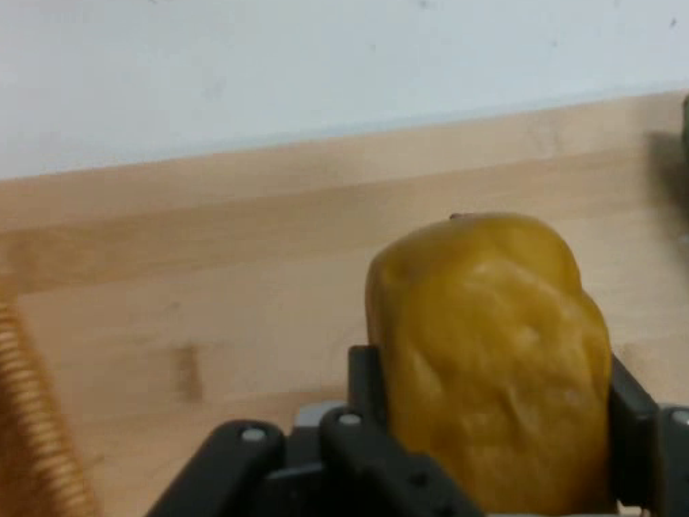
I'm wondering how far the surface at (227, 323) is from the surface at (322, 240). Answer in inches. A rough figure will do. I get 2 in.
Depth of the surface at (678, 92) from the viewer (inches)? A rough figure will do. Its depth is about 13 in.
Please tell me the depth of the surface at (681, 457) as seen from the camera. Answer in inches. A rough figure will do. It's about 5 in away.
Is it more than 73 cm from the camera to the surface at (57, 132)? no
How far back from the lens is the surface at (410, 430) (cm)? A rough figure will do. The camera is 15 cm from the surface at (410, 430).
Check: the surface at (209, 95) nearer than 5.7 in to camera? no
